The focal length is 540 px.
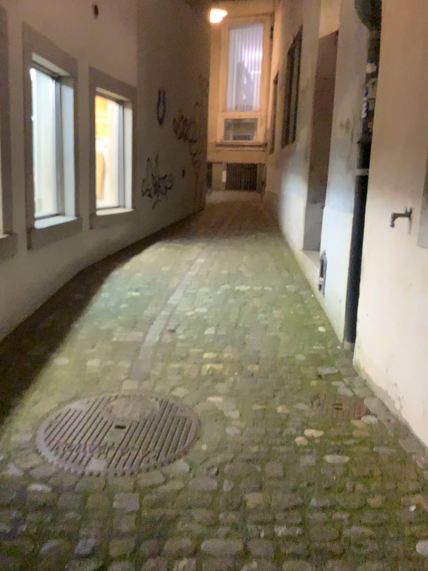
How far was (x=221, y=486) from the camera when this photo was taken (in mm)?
1997

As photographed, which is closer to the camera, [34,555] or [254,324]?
[34,555]

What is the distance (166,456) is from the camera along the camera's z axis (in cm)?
218

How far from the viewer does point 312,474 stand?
2093 millimetres

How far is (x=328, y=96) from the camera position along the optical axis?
4039mm

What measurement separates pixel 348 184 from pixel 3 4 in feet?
7.52

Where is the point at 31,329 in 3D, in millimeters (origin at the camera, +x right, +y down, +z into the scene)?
(-1184, 285, 3501)

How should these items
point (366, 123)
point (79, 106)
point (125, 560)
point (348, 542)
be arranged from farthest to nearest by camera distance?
1. point (79, 106)
2. point (366, 123)
3. point (348, 542)
4. point (125, 560)

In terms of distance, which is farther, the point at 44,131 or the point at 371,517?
the point at 44,131

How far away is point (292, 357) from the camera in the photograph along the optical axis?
320cm

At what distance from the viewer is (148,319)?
12.4ft

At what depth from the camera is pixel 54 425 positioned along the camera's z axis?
2.41 m

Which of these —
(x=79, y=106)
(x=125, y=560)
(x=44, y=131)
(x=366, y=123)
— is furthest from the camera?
(x=79, y=106)

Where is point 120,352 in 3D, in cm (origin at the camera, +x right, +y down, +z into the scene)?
(-56, 40, 323)

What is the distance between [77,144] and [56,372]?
255cm

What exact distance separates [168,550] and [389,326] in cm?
149

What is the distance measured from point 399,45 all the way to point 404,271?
1.01 metres

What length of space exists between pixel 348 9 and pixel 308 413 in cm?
249

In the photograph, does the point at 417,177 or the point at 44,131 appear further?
the point at 44,131

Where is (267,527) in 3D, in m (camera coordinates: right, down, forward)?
(0.17, 0.79, 1.81)

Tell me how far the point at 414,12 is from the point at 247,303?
7.63 feet

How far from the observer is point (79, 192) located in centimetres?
484

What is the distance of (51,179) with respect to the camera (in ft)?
14.7
